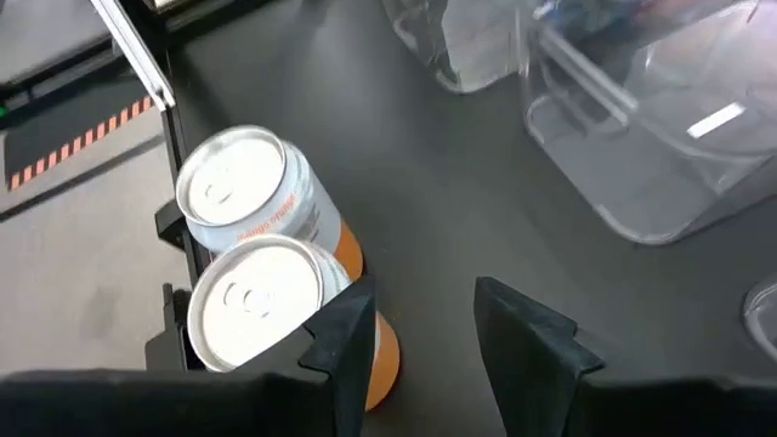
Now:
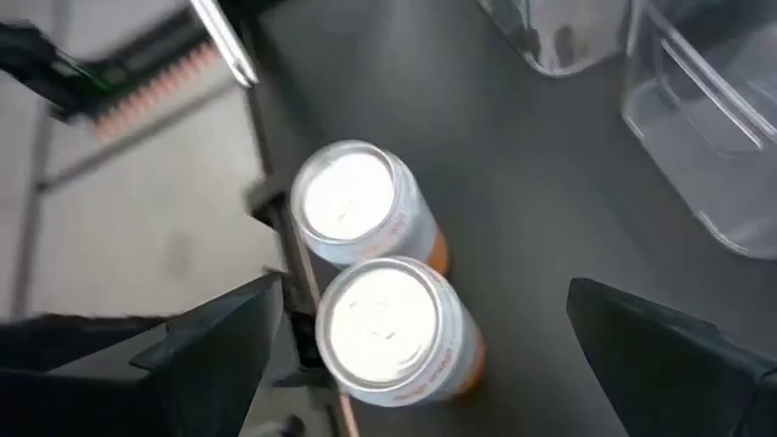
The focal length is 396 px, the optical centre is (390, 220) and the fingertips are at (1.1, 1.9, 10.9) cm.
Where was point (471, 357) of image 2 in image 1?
[376, 355]
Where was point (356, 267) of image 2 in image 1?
[236, 246]
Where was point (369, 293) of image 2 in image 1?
[249, 272]
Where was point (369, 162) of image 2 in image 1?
[263, 147]
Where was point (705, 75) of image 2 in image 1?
[572, 59]
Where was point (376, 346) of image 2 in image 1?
[249, 325]
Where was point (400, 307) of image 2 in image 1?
[280, 284]
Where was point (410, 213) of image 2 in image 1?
[301, 195]
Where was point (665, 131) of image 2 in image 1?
[563, 136]
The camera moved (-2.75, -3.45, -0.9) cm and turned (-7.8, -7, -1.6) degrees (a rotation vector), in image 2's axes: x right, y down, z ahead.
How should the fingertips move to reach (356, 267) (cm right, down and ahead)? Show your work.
Match in image 1: (236, 246)
Lens distortion: small
With the camera's turn undone = (236, 246) rotated by (7.8, 7, 1.6) degrees = (289, 188)
Shift in y = 188 − 267 = -79 px
Pixels from centre = 188 − 220 = -32 px
Depth = (focal length × move down − pixels from centre × move ahead) / shift = (396 × (-3.45) − (-32) × (-0.9)) / (-79) = (-1366.2 − 28.8) / (-79) = -1395 / (-79) = 17.7 cm
Right of the camera = (x − centre x) × depth / focal length = (356 − 390) × 17.7 / 396 = -1.5 cm
Down from the camera = (y − centre y) × depth / focal length = (267 − 220) × 17.7 / 396 = 2.1 cm
From the fingertips = (right, down, depth) − fingertips = (-1.5, 2.1, 17.7) − (1.1, 1.9, 10.9) = (-2.6, 0.2, 6.8) cm
If I closed now, would that point be between the fingertips? no
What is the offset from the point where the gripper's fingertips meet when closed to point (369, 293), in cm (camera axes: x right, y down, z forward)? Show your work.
Match in image 1: (249, 272)
Lens distortion: small
With the camera's turn undone = (249, 272) rotated by (7.8, 7, 1.6) degrees = (302, 214)
Shift in y = 214 − 293 = -79 px
Pixels from centre = 214 − 220 = -6 px
Depth = (focal length × move down − pixels from centre × move ahead) / shift = (396 × (-3.45) − (-6) × (-0.9)) / (-79) = (-1366.2 − 5.4) / (-79) = -1371.6 / (-79) = 17.4 cm
Right of the camera = (x − centre x) × depth / focal length = (369 − 390) × 17.4 / 396 = -0.9 cm
Down from the camera = (y − centre y) × depth / focal length = (293 − 220) × 17.4 / 396 = 3.2 cm
From the fingertips = (right, down, depth) − fingertips = (-0.9, 3.2, 17.4) − (1.1, 1.9, 10.9) = (-2.0, 1.3, 6.5) cm
If I closed now, would that point be between the fingertips? no
